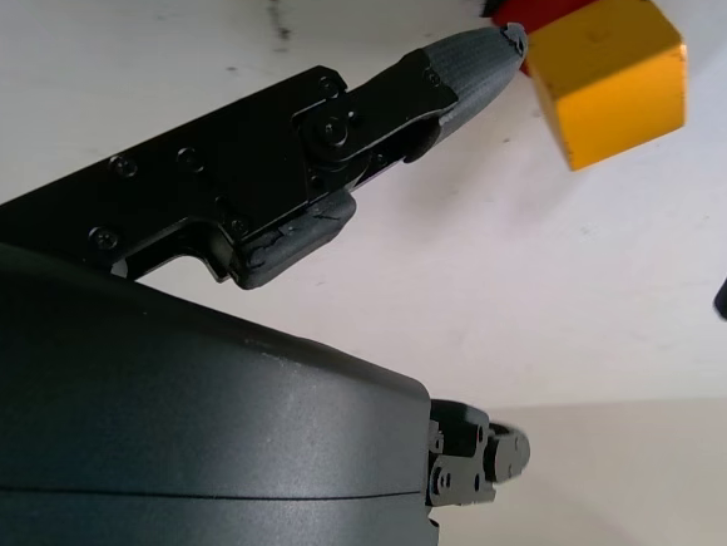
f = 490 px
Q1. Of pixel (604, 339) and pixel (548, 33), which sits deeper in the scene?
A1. pixel (604, 339)

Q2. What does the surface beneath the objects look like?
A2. It is a plain, whitish surface with some dark marks and smudges.

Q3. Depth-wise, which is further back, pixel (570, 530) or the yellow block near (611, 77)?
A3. pixel (570, 530)

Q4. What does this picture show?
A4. A black robotic gripper reaches over a pale surface, with one finger's tip beside a yellow-orange block and a red object partly visible behind it.

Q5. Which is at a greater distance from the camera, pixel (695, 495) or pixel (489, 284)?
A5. pixel (695, 495)

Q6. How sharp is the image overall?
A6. It is somewhat soft and grainy, though the main shapes are still clear.

